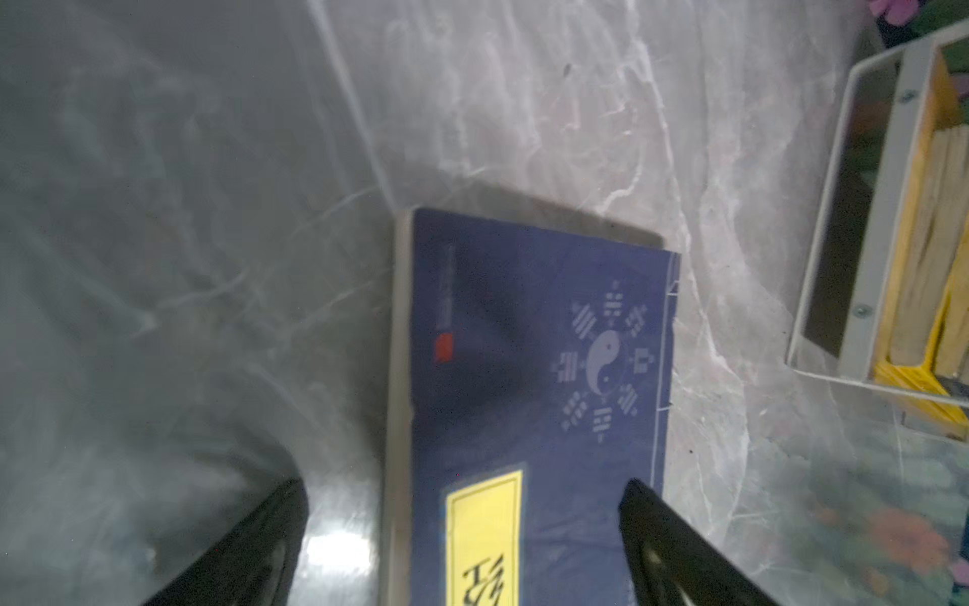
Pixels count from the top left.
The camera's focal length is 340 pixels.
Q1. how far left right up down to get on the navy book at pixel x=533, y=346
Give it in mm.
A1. Right 24 mm, then up 25 mm

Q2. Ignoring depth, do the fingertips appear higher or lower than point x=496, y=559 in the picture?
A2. Higher

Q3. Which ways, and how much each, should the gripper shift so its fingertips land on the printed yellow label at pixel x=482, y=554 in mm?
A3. Right 7 mm, then down 26 mm, then forward 2 mm

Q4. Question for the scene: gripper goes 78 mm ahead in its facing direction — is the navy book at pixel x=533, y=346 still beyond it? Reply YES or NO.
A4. NO

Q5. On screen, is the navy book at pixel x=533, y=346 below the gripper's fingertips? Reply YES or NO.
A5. NO

